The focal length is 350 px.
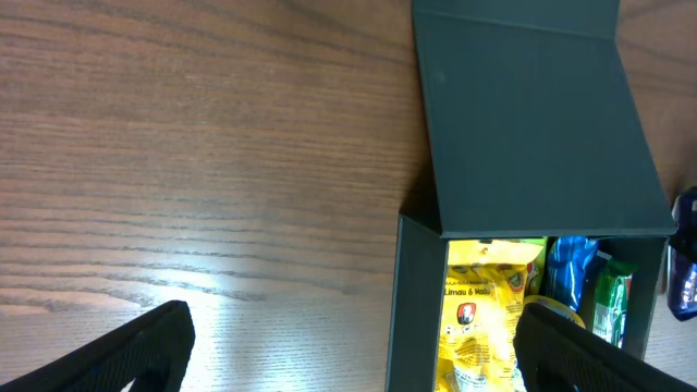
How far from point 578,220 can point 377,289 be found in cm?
16.8

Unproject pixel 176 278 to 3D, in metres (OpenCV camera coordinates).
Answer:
(-0.138, 0.064, 0.276)

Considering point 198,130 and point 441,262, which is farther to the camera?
point 198,130

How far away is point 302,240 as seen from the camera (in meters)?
0.293

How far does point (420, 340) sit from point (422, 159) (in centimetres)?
14.6

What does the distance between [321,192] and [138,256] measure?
5.82 inches

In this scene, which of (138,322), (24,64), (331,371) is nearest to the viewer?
(138,322)

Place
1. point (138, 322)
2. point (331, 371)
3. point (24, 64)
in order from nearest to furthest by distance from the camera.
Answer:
point (138, 322) < point (24, 64) < point (331, 371)

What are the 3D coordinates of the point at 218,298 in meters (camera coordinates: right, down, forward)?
(-0.109, 0.083, 0.286)

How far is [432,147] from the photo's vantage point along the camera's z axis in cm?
24.6

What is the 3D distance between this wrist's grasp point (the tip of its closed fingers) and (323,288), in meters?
0.215

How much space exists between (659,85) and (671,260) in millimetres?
189

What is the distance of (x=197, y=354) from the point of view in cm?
29.0

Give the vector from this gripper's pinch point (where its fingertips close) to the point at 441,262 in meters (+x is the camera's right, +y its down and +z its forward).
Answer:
(0.061, 0.011, 0.144)

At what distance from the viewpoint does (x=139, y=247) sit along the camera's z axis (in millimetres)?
266

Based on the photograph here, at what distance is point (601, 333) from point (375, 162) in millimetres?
244

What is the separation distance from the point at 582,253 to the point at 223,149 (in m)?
0.314

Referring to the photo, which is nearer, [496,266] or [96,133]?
[96,133]

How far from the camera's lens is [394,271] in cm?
31.7

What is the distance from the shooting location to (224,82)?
0.260 m

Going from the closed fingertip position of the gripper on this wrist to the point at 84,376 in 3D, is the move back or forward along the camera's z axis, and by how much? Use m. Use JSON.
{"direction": "back", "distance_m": 0.036}

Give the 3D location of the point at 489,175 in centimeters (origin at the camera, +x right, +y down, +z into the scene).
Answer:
(9.7, -1.5, 24.9)

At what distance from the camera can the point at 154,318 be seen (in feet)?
0.261

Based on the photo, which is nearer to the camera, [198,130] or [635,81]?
[198,130]

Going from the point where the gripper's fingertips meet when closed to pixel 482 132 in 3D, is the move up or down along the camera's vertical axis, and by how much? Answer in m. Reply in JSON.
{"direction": "up", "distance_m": 0.081}

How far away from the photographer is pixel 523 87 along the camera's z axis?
282 mm

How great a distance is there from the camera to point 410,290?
29.0cm
